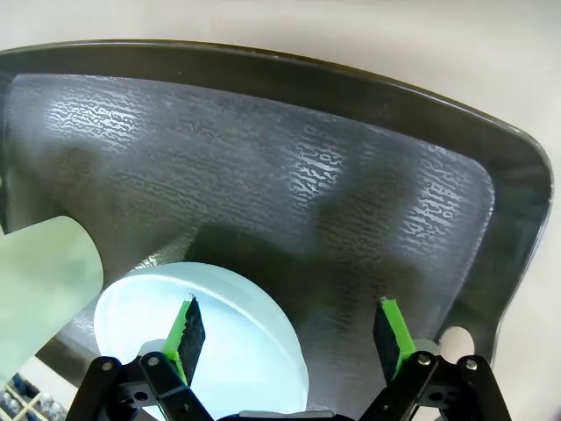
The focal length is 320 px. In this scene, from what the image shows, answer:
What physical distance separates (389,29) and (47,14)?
0.757 ft

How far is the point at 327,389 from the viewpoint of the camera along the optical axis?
0.605 ft

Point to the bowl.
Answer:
(209, 338)

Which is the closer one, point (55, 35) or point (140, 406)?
point (140, 406)

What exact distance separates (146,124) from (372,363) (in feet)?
0.617

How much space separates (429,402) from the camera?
8.6 cm

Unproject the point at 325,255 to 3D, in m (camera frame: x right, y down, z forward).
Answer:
(0.022, 0.019, 0.157)

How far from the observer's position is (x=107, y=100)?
15.7 centimetres

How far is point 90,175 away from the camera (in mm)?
175

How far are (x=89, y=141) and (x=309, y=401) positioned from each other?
0.221 metres

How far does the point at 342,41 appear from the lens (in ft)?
0.418

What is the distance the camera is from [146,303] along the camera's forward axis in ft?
0.470

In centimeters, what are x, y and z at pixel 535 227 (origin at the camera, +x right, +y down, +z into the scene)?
(11.4, 0.4, 11.1)

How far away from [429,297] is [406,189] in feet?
0.198

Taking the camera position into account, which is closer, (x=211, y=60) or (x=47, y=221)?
(x=211, y=60)

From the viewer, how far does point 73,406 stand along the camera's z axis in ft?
0.208

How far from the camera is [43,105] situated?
16.9cm

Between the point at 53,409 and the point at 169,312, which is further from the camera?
the point at 53,409
